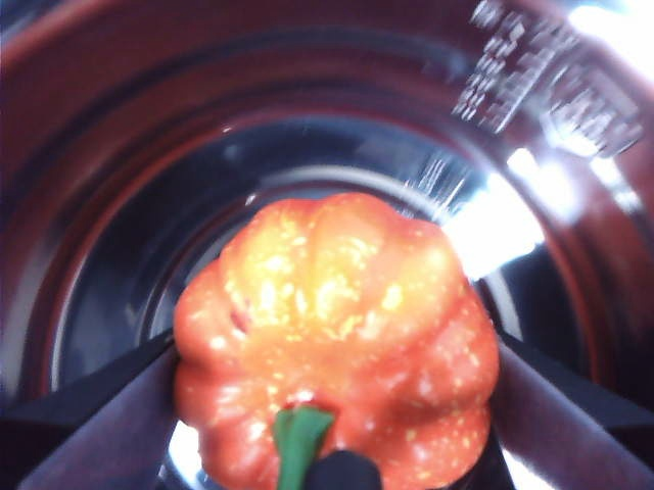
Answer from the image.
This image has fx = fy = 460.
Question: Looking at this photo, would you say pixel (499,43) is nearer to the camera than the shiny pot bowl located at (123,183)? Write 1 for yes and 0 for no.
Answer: 1

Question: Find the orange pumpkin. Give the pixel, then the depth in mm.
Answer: (337,337), 90mm

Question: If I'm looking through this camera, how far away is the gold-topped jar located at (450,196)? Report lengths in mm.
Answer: gold-topped jar not found

